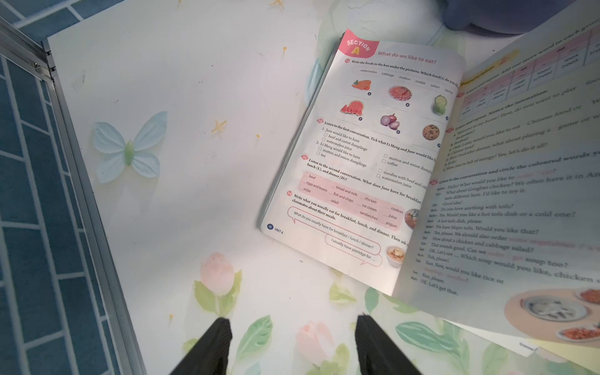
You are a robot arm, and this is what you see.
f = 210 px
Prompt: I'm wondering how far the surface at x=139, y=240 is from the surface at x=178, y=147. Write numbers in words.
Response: twelve centimetres

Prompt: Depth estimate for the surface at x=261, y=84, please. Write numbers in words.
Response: twenty-eight centimetres

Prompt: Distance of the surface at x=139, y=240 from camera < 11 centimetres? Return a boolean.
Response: false

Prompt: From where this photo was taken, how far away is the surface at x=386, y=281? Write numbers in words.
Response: twenty-three centimetres

